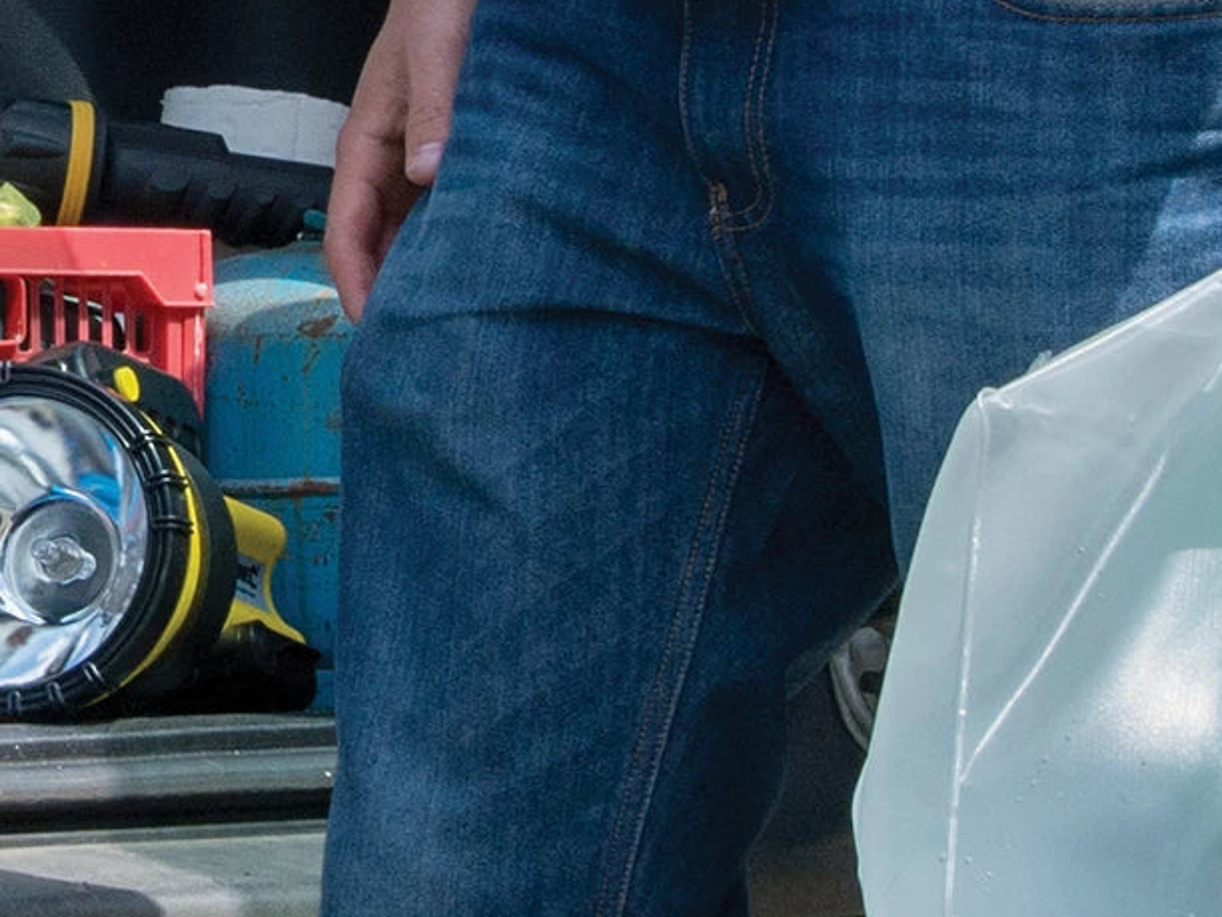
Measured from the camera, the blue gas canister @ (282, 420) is 238.5 centimeters away.
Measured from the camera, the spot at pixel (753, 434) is 162.7 centimeters away.
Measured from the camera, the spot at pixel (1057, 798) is 148.4 centimeters away.
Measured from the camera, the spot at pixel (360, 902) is 160.4 centimeters away.
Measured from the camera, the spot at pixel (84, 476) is 212.6 centimeters away.
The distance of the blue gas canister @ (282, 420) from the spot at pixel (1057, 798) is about 101.3 centimeters.
